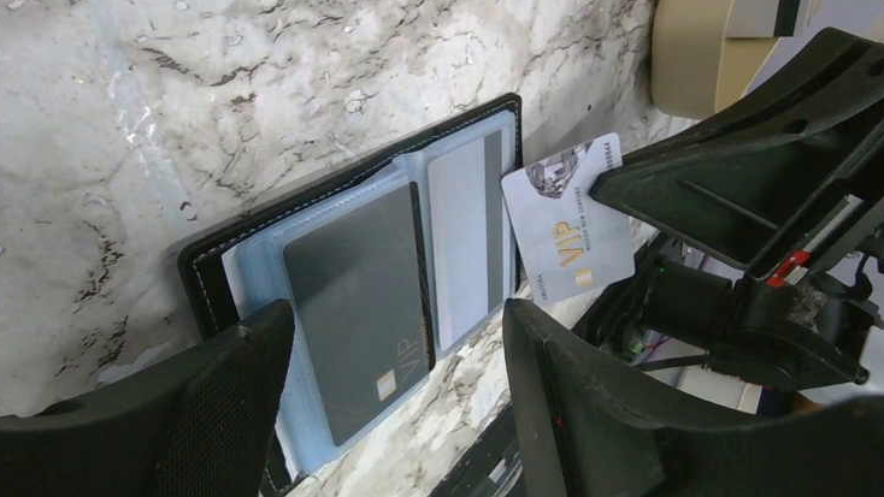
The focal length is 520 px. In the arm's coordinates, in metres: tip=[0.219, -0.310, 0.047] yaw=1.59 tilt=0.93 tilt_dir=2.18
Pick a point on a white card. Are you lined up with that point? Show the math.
White card: pixel (567, 217)
Spot straight below the gripper: (341, 283)
Offset right in the image ~ 0.122 m
Offset up in the image ~ -0.007 m, ignoring height (the point only appears above the landing spot because of the viewpoint)
Image right, in the arm's axes = (cos(yaw), sin(yaw)) = (cos(1.59), sin(1.59)) = (-0.019, 1.000)
Image up, in the arm's axes = (-sin(yaw), cos(yaw)) = (-1.000, -0.019)
Move = offset right * image right + offset up * image up = 0.122 * (-0.019, 1.000) + (-0.007) * (-1.000, -0.019) = (0.005, 0.122) m
New position = tip + move = (0.219, -0.310) + (0.005, 0.122) = (0.224, -0.188) m
Length of the move = sqrt(0.005**2 + 0.122**2) = 0.122 m
Lined up (within 0.02 m)? 0.122 >= 0.02, so no
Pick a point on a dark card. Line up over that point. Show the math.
Dark card: pixel (358, 293)
Spot straight below the gripper: (341, 283)
Offset right in the image ~ 0.007 m
Offset up in the image ~ -0.006 m
Image right, in the arm's axes = (cos(yaw), sin(yaw)) = (cos(1.59), sin(1.59)) = (-0.019, 1.000)
Image up, in the arm's axes = (-sin(yaw), cos(yaw)) = (-1.000, -0.019)
Move = offset right * image right + offset up * image up = 0.007 * (-0.019, 1.000) + (-0.006) * (-1.000, -0.019) = (0.006, 0.007) m
New position = tip + move = (0.219, -0.310) + (0.006, 0.007) = (0.225, -0.303) m
Length of the move = sqrt(0.006**2 + 0.007**2) = 0.009 m
Lined up already (within 0.02 m)? 0.009 < 0.02, so yes
